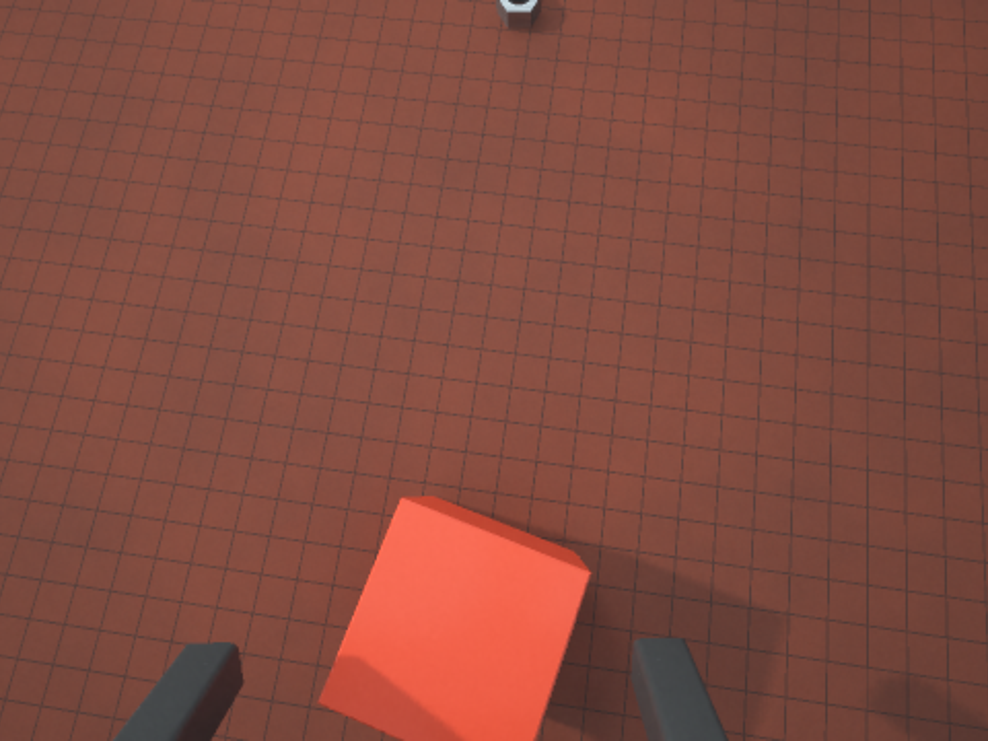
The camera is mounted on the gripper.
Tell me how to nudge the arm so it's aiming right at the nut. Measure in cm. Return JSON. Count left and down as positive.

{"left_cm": -2.0, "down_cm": -17.3}

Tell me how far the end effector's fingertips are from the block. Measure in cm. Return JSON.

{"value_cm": 1.3}

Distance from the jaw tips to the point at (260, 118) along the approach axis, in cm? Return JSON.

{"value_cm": 14.0}

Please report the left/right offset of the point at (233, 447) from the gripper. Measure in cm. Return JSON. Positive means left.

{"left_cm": 8.1}

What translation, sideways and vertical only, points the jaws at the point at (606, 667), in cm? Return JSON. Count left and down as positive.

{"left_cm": -4.6, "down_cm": 4.5}

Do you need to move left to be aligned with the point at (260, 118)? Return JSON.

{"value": true}

